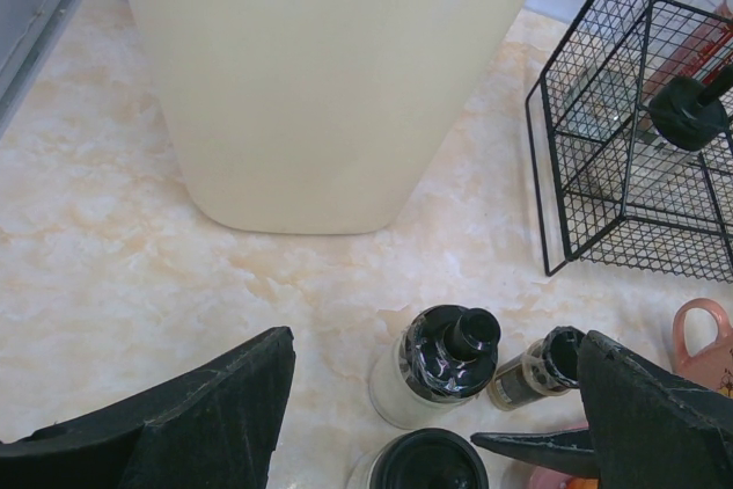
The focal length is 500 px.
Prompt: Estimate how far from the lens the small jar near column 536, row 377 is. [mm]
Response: Approx. 338 millimetres

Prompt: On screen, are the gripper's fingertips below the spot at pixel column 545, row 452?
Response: No

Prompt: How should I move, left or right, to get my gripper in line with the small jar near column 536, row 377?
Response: Right

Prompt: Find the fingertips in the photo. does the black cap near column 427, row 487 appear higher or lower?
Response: Lower

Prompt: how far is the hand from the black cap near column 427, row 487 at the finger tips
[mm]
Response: Approx. 141 millimetres

